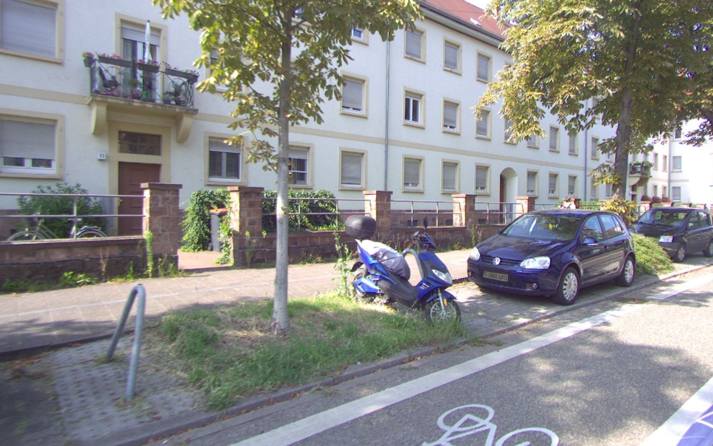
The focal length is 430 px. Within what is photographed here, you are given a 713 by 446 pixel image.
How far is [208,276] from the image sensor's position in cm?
778

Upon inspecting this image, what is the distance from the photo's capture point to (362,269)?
634 cm

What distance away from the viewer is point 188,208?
443 inches

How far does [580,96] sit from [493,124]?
14.0 metres

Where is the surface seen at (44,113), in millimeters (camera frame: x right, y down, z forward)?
(-8240, -2782, 11498)

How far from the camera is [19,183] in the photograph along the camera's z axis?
11.3 m

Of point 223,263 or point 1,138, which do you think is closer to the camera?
point 223,263

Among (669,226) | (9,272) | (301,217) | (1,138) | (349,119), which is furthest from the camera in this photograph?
(349,119)

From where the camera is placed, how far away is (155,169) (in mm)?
13474

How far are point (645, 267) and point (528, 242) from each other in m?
4.74

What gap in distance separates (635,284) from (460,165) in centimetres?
1421

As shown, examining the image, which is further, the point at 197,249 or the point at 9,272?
the point at 197,249

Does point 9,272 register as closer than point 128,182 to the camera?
Yes

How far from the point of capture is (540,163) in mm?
27329

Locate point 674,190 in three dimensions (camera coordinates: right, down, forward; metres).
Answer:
(32.20, -3.15, 43.50)

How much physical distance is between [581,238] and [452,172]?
15233 mm

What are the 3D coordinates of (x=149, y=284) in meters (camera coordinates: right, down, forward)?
(-3.35, 0.95, 7.14)

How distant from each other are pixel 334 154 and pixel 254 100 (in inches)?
503

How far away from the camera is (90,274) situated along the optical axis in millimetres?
7045

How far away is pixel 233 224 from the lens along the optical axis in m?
8.92

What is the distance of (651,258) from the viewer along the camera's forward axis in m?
10.3

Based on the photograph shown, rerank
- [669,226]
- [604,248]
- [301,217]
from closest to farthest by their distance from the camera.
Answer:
1. [604,248]
2. [301,217]
3. [669,226]

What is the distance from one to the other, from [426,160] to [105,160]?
13.5 meters
